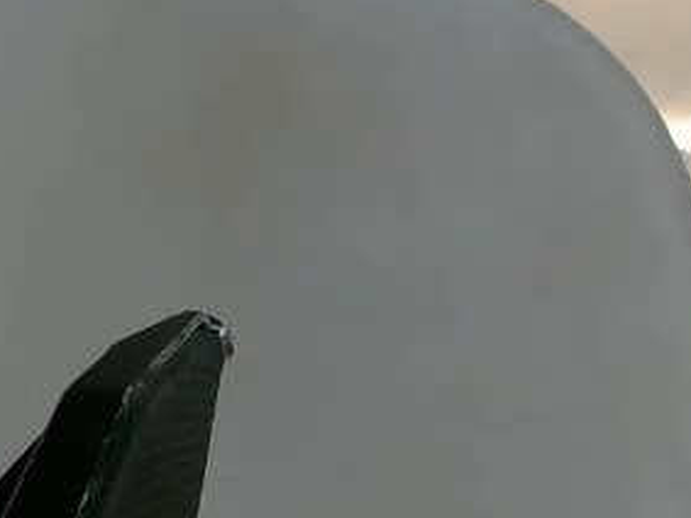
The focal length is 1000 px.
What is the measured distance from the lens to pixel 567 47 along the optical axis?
0.452m

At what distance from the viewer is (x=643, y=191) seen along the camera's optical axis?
426 millimetres

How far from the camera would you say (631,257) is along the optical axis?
41.2 cm

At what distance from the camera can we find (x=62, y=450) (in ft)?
0.272

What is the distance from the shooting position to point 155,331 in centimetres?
10.6

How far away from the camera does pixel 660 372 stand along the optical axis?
0.392 metres

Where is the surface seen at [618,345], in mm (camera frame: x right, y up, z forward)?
(112, -36, 396)

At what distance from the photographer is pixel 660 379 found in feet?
1.282

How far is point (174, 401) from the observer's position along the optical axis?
0.097 m

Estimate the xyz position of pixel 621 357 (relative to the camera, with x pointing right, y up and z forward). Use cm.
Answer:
(11.3, -4.0, 39.3)

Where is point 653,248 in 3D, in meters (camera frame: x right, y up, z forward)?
(0.133, 0.004, 0.415)

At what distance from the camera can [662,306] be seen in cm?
40.5
